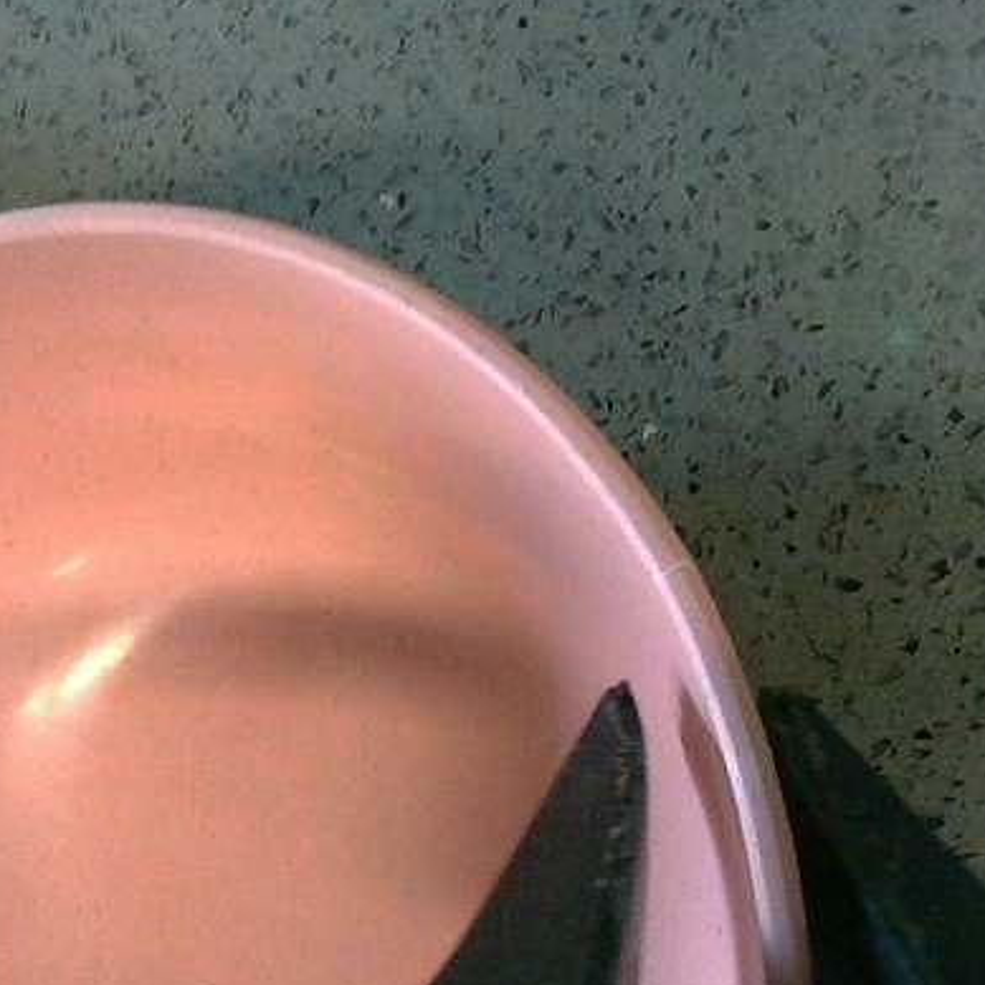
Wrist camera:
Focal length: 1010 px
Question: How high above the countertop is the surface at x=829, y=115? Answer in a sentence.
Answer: Its height is 0.0 in.

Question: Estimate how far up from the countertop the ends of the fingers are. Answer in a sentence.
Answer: The tips are 1.2 in up.

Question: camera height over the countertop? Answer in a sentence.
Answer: It's 5.2 in up.

